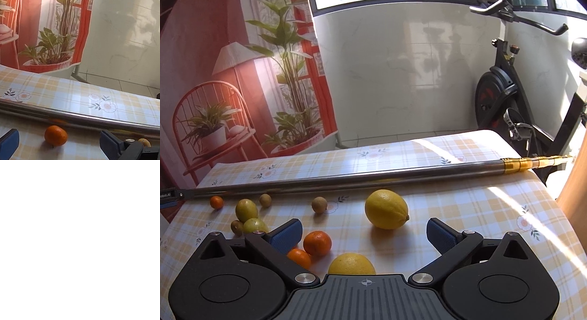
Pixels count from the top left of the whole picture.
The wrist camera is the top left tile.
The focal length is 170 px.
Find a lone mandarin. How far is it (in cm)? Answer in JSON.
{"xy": [56, 135], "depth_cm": 25.7}
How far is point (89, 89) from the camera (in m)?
0.427
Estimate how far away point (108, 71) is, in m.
1.402
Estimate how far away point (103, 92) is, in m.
0.426
